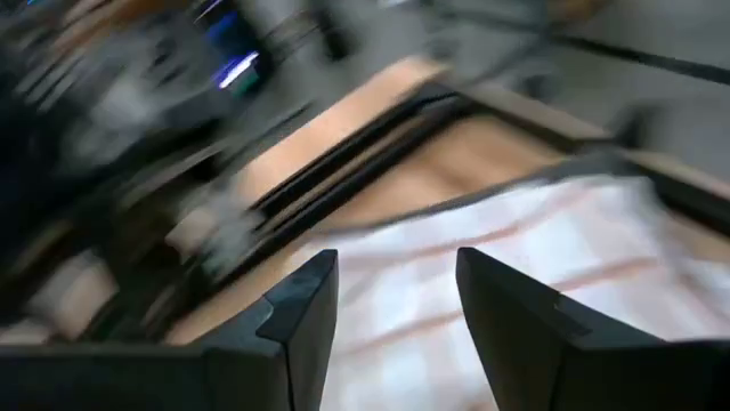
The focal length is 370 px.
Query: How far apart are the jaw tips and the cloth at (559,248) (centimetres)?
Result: around 17.7cm
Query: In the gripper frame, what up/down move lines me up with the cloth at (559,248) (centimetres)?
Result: down by 5.6cm
